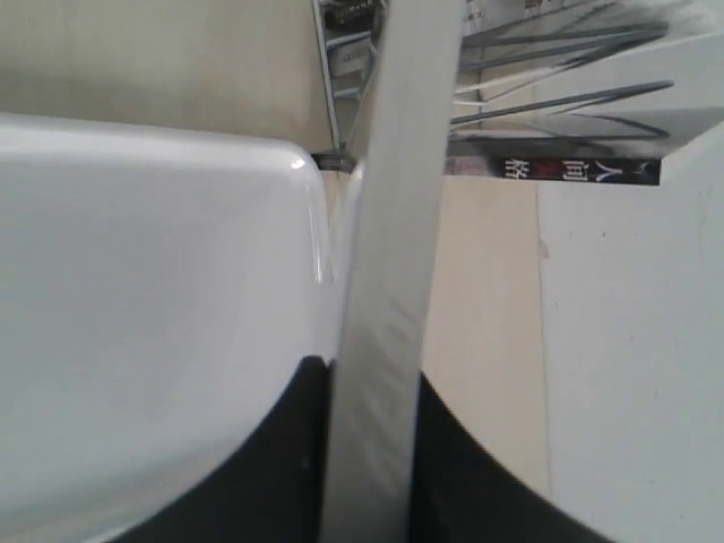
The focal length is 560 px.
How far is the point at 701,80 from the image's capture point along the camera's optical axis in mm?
481

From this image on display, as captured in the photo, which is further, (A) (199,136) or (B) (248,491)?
(A) (199,136)

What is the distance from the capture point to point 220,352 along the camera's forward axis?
1.037 feet

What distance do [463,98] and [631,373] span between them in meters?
0.296

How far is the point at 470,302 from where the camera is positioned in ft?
1.619

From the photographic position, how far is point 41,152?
0.254 metres

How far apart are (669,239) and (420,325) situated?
49.5 centimetres

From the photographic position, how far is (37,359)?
252mm

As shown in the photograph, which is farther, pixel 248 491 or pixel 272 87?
pixel 272 87

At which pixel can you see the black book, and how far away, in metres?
(566, 170), 0.252 metres

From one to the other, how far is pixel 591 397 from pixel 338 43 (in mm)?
406

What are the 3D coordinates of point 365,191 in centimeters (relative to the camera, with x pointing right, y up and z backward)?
(0.1, 0.8, -8.1)

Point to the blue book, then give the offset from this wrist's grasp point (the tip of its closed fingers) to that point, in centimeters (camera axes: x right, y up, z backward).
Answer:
(396, 226), offset (0.6, 3.5, 4.0)

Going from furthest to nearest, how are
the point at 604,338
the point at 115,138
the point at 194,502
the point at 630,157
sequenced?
the point at 604,338, the point at 115,138, the point at 630,157, the point at 194,502

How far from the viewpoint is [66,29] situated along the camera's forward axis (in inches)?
10.60

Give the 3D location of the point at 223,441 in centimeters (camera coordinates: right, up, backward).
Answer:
(-7.7, -10.8, -31.4)

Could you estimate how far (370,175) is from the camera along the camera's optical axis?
0.265 ft

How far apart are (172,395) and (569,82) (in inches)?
18.74

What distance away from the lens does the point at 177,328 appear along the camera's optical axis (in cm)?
29.8
